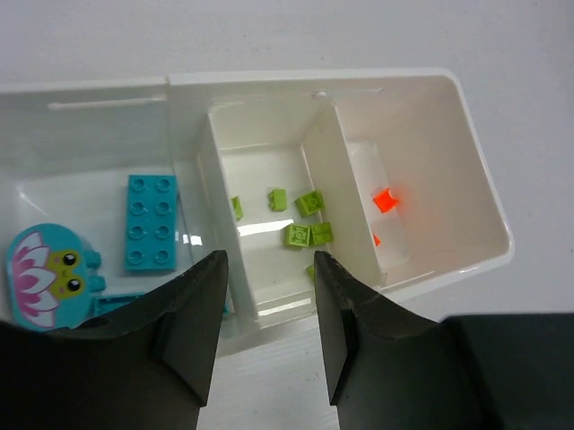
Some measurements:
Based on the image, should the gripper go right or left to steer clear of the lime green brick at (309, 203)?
left
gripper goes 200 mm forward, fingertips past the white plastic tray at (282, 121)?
yes
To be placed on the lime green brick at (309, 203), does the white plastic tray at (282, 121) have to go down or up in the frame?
down
